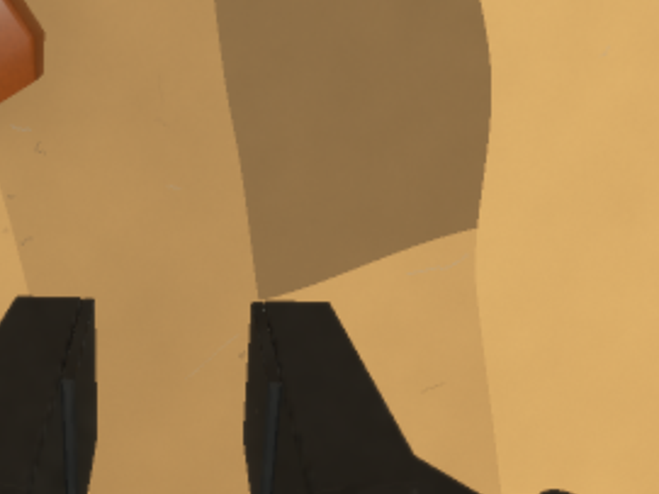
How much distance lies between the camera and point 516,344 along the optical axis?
16.2cm

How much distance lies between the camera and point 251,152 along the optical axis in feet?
0.44

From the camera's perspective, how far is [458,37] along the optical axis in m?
0.13

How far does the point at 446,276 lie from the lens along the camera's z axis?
5.99 inches

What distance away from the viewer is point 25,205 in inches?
5.02

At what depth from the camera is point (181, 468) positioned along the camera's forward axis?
15.6 cm

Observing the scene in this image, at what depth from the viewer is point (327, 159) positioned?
13.7cm

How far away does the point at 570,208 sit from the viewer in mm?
152
